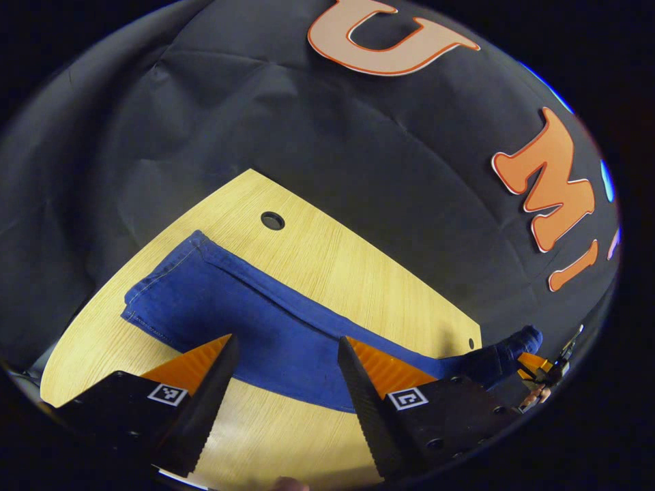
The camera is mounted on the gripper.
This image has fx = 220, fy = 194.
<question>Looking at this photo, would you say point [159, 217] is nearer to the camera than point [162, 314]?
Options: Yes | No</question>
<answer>No</answer>
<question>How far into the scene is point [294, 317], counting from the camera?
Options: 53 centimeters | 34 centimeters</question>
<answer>34 centimeters</answer>
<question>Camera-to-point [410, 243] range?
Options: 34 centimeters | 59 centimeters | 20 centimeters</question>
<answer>59 centimeters</answer>
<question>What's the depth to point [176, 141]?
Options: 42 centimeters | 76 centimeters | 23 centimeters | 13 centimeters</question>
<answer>42 centimeters</answer>
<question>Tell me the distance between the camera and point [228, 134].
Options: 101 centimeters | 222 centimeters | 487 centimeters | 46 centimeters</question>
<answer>46 centimeters</answer>
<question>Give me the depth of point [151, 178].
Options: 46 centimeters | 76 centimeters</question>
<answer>46 centimeters</answer>
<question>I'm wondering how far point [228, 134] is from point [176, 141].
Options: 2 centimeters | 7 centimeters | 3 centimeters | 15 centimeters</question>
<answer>15 centimeters</answer>
